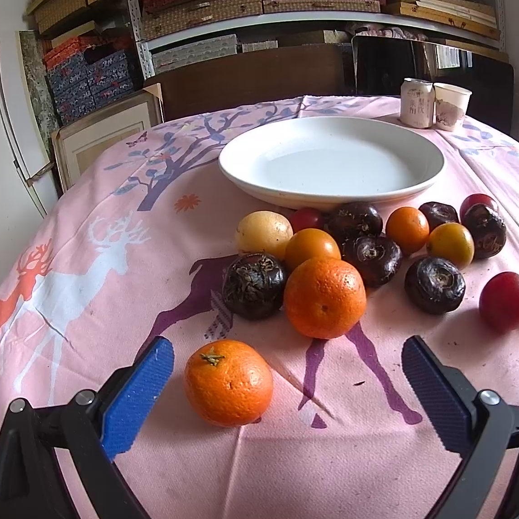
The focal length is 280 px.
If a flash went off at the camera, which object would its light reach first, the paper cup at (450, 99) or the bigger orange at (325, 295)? the bigger orange
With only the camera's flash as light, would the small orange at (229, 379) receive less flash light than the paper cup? no
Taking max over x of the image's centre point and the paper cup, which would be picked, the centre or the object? the object
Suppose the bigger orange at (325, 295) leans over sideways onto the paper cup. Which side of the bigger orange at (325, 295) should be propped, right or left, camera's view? right
